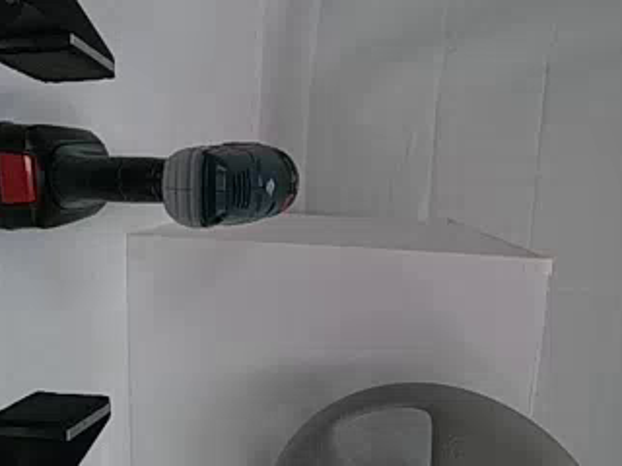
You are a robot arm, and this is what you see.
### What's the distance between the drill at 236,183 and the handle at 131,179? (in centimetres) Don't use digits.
Eight centimetres

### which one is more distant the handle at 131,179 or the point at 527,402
The point at 527,402

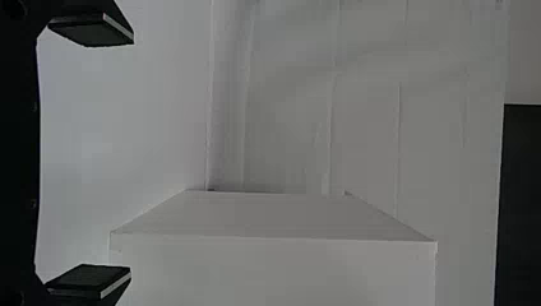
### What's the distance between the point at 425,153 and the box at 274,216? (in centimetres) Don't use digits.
Seventy-two centimetres

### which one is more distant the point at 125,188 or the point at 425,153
The point at 425,153

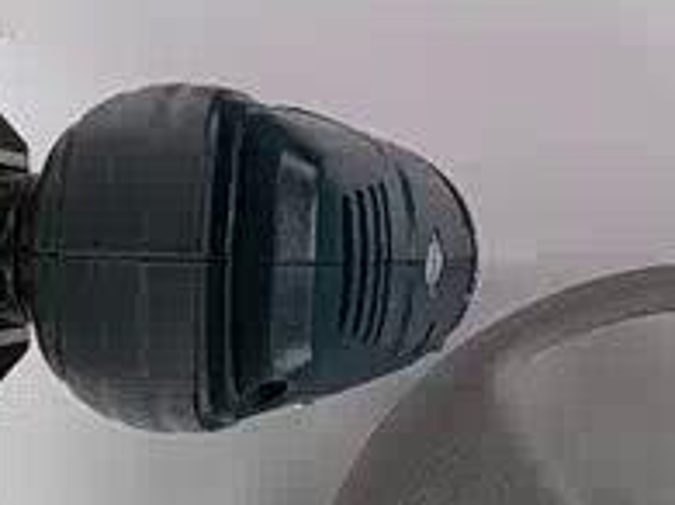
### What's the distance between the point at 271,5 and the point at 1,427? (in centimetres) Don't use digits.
Twenty-two centimetres

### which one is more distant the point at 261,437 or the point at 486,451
The point at 261,437

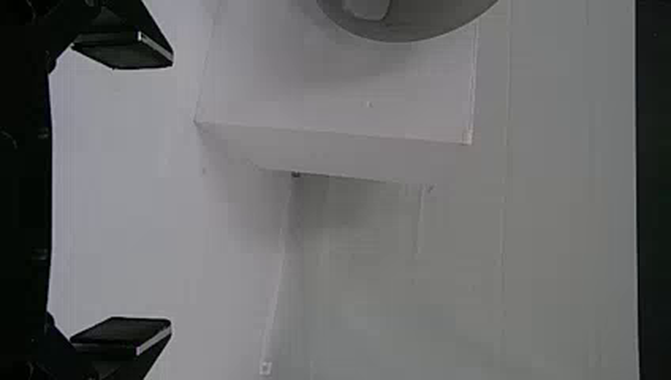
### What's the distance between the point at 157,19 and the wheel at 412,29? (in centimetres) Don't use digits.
Thirty-one centimetres

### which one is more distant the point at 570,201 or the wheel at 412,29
The point at 570,201

